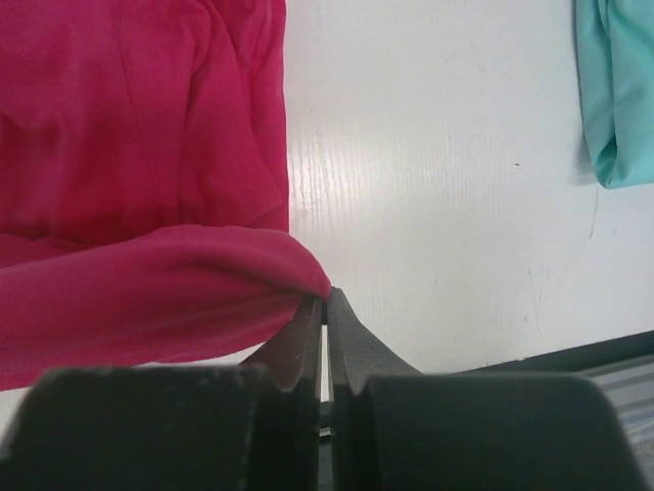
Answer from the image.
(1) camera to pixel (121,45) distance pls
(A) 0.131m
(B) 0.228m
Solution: B
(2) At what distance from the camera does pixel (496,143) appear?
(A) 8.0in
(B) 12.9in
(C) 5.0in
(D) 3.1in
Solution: B
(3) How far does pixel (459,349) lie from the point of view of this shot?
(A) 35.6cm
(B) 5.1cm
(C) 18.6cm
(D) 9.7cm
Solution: A
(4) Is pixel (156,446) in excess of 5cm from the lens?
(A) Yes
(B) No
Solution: B
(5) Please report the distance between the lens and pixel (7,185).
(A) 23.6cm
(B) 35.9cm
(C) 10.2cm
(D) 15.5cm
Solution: A
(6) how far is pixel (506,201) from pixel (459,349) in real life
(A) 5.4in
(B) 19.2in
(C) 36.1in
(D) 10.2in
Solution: A
